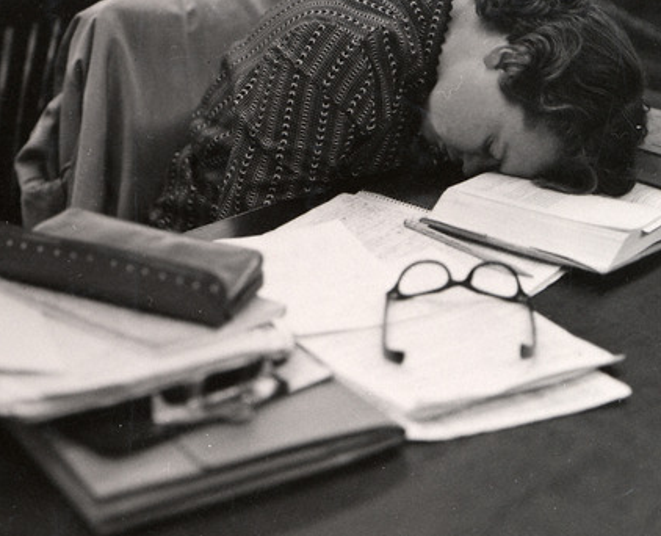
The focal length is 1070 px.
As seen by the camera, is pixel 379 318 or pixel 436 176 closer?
pixel 379 318

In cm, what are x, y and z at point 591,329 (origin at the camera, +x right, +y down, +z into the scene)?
(28, 7, 113)

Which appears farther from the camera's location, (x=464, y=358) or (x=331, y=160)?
(x=331, y=160)

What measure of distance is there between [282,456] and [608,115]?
2.92ft

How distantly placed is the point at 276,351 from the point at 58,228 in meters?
0.23

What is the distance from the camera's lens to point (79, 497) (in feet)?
2.50

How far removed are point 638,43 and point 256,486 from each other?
126 inches

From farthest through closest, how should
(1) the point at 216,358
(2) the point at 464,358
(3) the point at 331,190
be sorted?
(3) the point at 331,190 > (2) the point at 464,358 > (1) the point at 216,358

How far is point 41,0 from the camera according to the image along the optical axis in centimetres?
175

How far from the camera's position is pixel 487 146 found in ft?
5.10

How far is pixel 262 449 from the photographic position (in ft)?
2.68

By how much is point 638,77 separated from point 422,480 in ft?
3.03

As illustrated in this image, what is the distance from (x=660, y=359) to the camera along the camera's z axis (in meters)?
1.08

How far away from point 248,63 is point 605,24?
54cm

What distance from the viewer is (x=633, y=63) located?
62.0 inches

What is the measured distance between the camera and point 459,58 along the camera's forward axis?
1.64m

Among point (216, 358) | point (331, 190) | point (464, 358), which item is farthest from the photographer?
point (331, 190)

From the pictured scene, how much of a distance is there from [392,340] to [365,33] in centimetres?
65

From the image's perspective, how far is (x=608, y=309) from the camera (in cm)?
118

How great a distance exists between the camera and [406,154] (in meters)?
1.66

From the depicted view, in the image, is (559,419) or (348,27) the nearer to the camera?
(559,419)

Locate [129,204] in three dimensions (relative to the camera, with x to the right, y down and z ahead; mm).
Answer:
(-305, -96, 1610)

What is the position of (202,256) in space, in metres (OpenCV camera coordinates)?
(-0.11, -0.01, 0.89)
